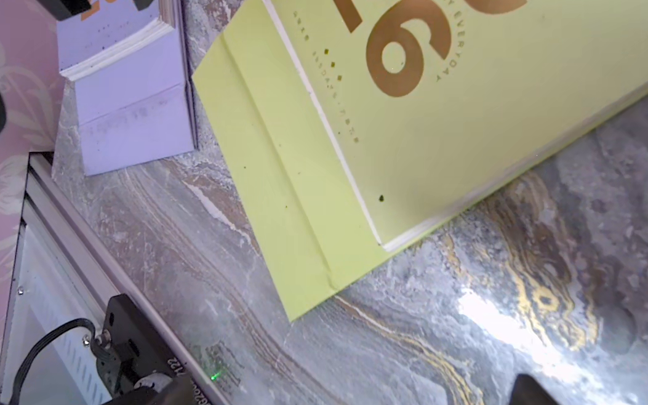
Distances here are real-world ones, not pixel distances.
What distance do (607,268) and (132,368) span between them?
30.8 centimetres

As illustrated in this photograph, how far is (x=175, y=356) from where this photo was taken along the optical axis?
11.78 inches

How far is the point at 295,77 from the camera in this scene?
0.20 metres

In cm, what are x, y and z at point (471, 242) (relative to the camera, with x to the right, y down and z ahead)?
(5.8, 1.4, 16.2)

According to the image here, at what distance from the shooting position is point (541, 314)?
0.488ft

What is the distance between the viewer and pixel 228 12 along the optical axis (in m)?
0.24

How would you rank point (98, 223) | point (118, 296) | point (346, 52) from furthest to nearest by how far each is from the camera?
1. point (98, 223)
2. point (118, 296)
3. point (346, 52)

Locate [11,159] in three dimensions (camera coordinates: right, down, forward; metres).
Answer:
(-0.319, -0.043, 0.440)

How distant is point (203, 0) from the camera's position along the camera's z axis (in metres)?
0.26

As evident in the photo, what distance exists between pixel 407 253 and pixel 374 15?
9.5 cm

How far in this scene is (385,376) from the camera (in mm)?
193

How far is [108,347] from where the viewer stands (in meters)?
0.33

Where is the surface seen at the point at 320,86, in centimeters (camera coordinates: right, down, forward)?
(-0.1, -5.0, 18.5)

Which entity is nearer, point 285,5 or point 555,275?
point 555,275

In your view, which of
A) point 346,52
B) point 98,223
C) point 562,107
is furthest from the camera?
point 98,223

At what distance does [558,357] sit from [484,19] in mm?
114

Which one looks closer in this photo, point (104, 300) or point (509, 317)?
point (509, 317)

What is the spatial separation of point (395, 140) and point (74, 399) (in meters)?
0.39

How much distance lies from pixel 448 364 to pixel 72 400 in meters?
0.37

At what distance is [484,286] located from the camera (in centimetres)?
16.1

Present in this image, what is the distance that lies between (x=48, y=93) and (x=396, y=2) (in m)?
0.42

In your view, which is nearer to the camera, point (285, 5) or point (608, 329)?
point (608, 329)

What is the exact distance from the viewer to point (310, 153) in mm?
198
